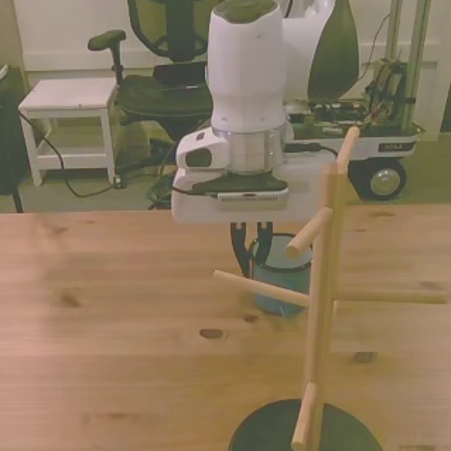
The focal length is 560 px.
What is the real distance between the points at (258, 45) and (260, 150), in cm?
11.3
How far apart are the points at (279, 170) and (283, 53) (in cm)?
13.3
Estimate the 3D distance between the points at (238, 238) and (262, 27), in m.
0.261
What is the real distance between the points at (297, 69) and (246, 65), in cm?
9.9
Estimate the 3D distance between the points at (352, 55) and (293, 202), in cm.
18.1
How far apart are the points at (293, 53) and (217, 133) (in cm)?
13.1
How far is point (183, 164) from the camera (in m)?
0.656
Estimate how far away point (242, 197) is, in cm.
68.3
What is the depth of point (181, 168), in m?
0.665
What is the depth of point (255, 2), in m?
0.582
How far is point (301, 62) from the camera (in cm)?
64.6
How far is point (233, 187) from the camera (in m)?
0.681
